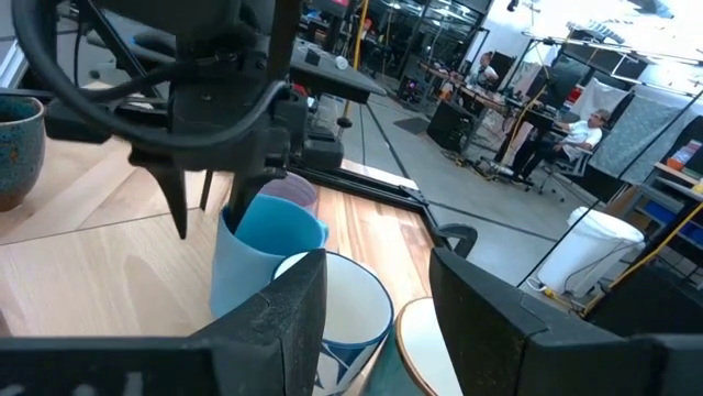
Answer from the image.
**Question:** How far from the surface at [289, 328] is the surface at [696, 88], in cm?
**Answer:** 585.8 centimetres

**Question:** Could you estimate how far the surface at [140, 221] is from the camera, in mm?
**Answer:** 386 millimetres

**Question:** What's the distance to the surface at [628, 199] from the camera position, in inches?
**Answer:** 142.8 inches

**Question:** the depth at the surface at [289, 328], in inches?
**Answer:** 2.4 inches

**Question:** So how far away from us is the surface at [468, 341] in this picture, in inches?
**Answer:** 3.2 inches

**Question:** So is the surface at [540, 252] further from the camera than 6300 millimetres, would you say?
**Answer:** no

